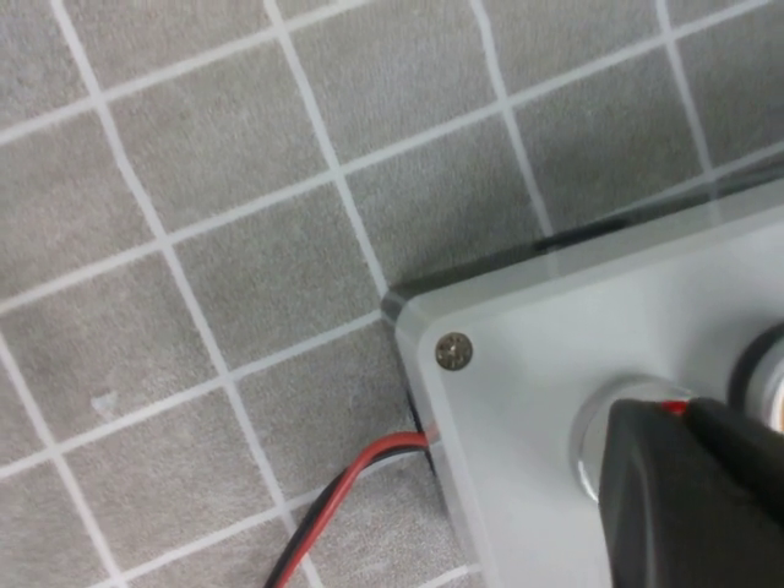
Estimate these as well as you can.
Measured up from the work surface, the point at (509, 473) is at 65 mm.
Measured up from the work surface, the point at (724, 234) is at 65 mm.
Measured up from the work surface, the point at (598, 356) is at 66 mm.
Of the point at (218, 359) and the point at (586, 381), the point at (586, 381) is higher.
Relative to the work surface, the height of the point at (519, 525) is 65 mm.
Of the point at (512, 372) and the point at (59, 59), the point at (512, 372) is higher.
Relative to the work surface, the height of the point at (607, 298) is 65 mm.
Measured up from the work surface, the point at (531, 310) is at 65 mm.
